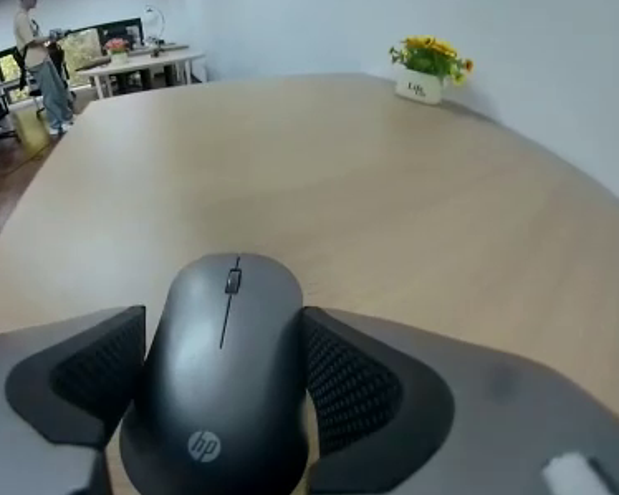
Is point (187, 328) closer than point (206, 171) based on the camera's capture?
Yes

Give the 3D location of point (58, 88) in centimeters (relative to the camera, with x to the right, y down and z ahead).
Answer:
(-266.9, -166.9, 143.4)

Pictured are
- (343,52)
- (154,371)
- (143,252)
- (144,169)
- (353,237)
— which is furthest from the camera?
(343,52)

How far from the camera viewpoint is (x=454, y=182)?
0.317m

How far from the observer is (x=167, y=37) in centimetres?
323.3

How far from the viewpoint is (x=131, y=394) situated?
0.242ft

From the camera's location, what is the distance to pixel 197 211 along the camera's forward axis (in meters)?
0.215

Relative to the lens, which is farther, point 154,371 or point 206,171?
point 206,171

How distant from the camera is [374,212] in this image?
0.251 meters

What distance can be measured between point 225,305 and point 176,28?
567.2 cm

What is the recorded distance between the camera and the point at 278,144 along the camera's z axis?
33.1 centimetres

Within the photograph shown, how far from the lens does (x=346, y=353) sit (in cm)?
7.9

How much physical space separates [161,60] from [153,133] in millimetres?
1422

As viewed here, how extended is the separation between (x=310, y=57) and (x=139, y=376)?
142.2 centimetres

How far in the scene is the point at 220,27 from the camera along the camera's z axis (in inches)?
68.24

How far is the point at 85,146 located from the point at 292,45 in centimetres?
132.9

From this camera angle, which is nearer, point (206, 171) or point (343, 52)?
point (206, 171)

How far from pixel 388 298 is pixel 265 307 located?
0.374 feet

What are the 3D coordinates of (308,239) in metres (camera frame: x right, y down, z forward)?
(0.000, -0.007, 0.213)

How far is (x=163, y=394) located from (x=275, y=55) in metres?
1.765

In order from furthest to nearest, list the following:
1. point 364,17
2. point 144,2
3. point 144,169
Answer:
point 144,2
point 364,17
point 144,169

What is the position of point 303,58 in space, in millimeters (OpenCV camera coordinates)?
(29, -988, 1114)

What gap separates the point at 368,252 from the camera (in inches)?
8.40
